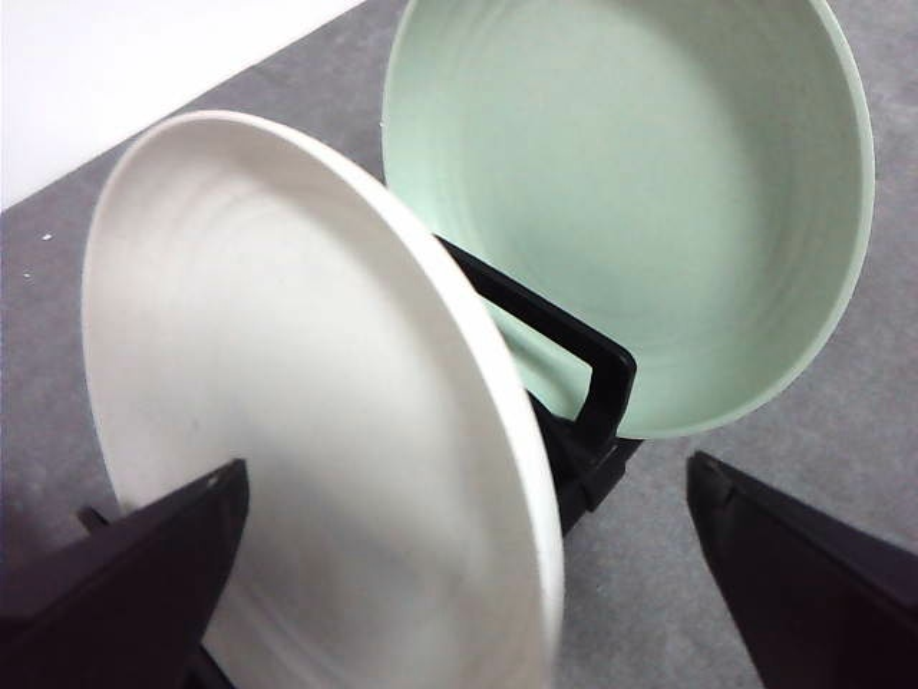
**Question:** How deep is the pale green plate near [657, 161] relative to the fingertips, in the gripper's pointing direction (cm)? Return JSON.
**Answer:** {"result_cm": 12.8}

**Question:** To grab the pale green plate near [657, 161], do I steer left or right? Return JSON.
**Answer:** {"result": "right"}

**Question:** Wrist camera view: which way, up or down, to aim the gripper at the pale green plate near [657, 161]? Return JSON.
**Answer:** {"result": "up"}

